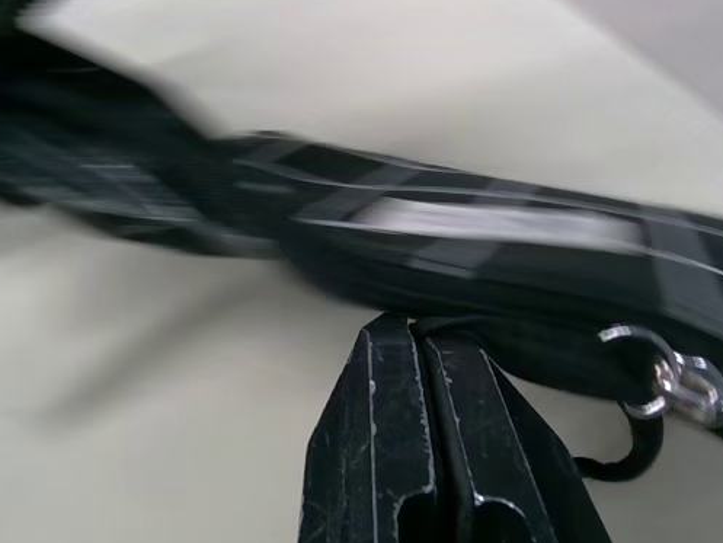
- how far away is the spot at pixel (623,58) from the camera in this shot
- 28.1 cm from the camera.
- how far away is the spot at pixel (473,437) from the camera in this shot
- 6.3 cm from the camera.
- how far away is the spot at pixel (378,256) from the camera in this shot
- 10.0 cm from the camera.
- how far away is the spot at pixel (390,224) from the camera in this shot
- 10.8 cm from the camera.
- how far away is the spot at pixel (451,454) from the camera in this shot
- 6.2 cm from the camera.
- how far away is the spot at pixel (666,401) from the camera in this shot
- 8.3 cm from the camera.
